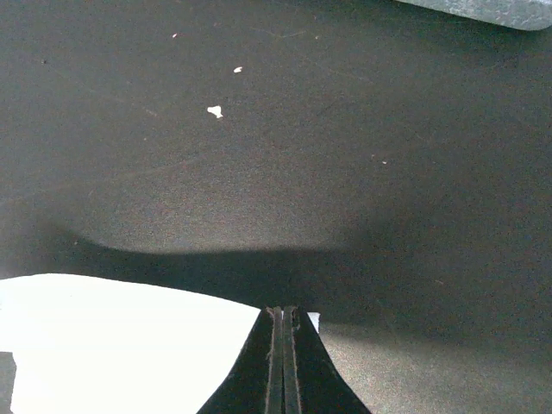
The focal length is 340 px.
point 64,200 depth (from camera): 5.9 inches
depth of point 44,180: 6.0 inches
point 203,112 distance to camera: 5.3 inches
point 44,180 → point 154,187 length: 2.2 inches
